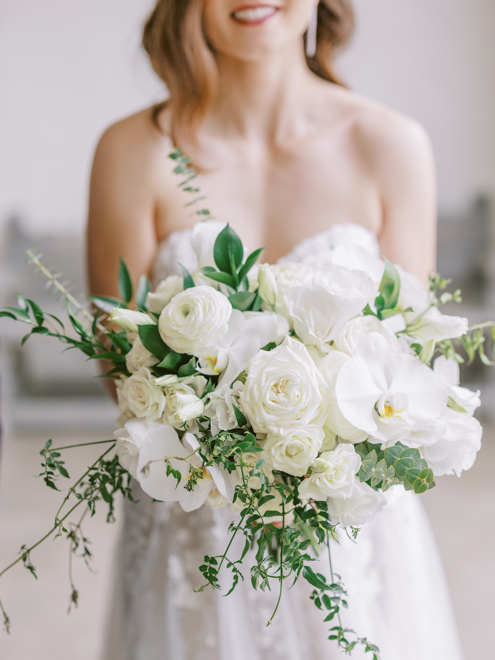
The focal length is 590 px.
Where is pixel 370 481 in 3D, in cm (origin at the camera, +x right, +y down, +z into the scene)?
(13, 16, 61)

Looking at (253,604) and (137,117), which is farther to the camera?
(137,117)

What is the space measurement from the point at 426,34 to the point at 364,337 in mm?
3515

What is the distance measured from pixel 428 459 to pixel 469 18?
12.0ft

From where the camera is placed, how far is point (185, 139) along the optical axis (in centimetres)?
125

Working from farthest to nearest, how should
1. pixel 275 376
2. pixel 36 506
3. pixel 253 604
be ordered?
pixel 36 506 > pixel 253 604 > pixel 275 376

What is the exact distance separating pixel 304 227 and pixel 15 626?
192cm

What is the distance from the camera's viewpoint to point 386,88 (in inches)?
143

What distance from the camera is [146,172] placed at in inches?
47.7

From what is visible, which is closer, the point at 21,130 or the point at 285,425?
the point at 285,425

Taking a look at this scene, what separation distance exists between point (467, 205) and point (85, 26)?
257cm

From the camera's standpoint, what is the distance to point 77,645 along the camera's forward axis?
2.10 m

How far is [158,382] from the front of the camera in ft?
2.07

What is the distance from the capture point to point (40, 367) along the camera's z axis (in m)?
3.84

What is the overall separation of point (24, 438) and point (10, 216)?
142 centimetres

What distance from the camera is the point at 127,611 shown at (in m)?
1.14

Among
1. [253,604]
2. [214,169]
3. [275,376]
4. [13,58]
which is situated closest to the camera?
[275,376]

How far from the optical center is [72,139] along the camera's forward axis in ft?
12.1

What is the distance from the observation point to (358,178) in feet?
4.02

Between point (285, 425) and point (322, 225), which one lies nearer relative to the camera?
point (285, 425)

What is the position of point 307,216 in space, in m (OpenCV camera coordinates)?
(0.12, -0.23, 1.22)

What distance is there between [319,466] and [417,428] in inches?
4.4

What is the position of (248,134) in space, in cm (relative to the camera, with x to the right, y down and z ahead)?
(0, -42, 127)
